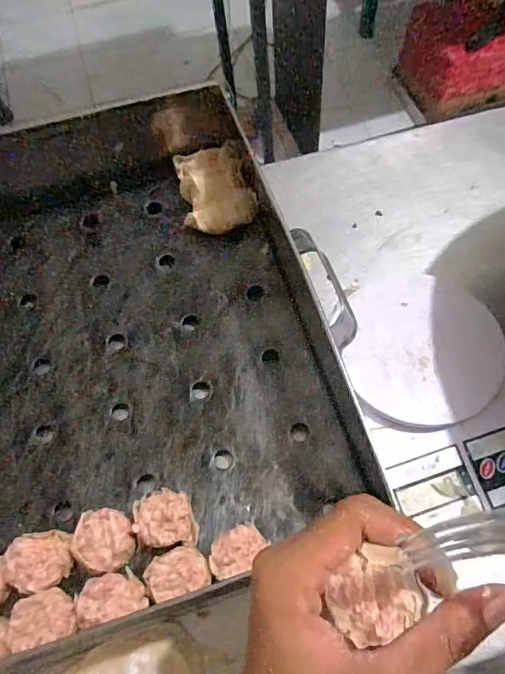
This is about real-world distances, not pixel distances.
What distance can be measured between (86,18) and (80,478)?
2136 mm

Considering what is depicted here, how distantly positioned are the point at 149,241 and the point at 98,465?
21.7cm

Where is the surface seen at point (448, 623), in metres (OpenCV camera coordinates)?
(0.076, 0.111, 0.157)

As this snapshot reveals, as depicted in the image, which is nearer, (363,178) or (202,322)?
(202,322)

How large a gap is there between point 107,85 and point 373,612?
7.697 ft

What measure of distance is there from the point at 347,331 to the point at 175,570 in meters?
0.207

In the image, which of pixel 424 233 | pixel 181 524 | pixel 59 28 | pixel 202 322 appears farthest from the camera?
pixel 59 28

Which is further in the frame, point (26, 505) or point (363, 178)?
point (363, 178)

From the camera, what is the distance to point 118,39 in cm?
204.0

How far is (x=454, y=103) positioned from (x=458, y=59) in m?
0.119

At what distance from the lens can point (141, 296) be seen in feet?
1.427

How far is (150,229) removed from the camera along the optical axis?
46.5 cm

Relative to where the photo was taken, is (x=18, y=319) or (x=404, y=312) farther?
(x=18, y=319)

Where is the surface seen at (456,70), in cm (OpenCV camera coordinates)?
(67.0, -85.2, 155.7)

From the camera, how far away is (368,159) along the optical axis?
503 mm

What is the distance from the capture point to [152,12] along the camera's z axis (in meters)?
2.014

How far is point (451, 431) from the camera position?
1.091 ft

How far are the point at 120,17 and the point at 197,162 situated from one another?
1922 mm

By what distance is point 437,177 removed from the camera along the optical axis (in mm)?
494

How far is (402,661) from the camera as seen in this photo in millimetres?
155

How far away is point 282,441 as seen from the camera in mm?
354

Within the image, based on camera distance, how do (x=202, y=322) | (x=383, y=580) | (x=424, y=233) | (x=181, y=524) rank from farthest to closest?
(x=424, y=233), (x=202, y=322), (x=181, y=524), (x=383, y=580)

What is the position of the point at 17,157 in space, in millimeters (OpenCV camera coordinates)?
(-213, -159, 464)
